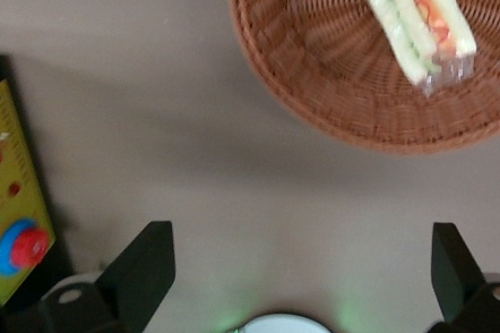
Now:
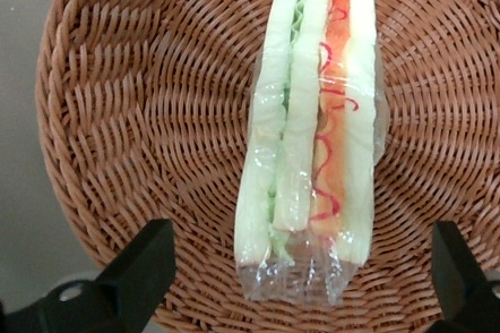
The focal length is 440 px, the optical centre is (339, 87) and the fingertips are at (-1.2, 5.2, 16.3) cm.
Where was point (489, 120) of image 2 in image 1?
out of view
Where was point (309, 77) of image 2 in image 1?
out of view
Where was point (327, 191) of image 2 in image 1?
[438, 26]
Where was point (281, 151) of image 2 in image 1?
[403, 21]
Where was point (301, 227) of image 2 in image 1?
[434, 51]
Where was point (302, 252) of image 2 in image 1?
[442, 61]
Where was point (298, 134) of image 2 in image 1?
[406, 8]
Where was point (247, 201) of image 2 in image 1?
[401, 53]
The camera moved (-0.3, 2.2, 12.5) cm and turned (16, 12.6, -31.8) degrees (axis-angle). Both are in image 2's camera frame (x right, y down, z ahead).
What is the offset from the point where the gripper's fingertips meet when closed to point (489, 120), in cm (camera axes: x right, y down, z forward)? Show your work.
In image 1: out of view, so can't triangulate
Depth by eye ≈ 25.7 cm
Right of the camera = (x - centre x) * depth / focal length = (489 - 339) * 25.7 / 440 = 8.8 cm
Down from the camera = (y - centre y) * depth / focal length = (120 - 87) * 25.7 / 440 = 1.9 cm
Offset = (right, down, depth) - fingertips = (8.8, 1.9, 25.7) - (-1.2, 5.2, 16.3) = (10.0, -3.3, 9.4) cm
Between the fingers? no
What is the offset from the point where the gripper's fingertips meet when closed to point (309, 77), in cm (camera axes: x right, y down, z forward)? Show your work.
In image 1: out of view, so can't triangulate
Depth by eye ≈ 18.1 cm
Right of the camera = (x - centre x) * depth / focal length = (309 - 339) * 18.1 / 440 = -1.2 cm
Down from the camera = (y - centre y) * depth / focal length = (77 - 87) * 18.1 / 440 = -0.4 cm
Offset = (right, down, depth) - fingertips = (-1.2, -0.4, 18.1) - (-1.2, 5.2, 16.3) = (0.0, -5.6, 1.8) cm
Between the fingers? no
